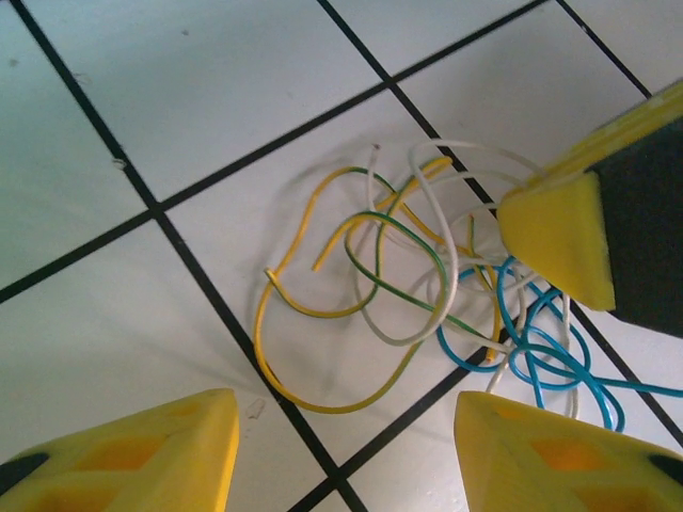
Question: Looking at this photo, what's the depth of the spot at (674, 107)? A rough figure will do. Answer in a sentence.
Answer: In camera coordinates, the spot at (674, 107) has a depth of 92mm.

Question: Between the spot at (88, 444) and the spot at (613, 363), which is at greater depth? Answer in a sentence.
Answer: In this photo, of the spot at (88, 444) and the spot at (613, 363), the more distant one is the spot at (613, 363).

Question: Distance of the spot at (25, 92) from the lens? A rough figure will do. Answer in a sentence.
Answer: In camera coordinates, the spot at (25, 92) has a depth of 140mm.

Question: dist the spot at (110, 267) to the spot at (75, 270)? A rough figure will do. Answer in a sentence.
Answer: A string stretched from the spot at (110, 267) to the spot at (75, 270) would measure 10mm.

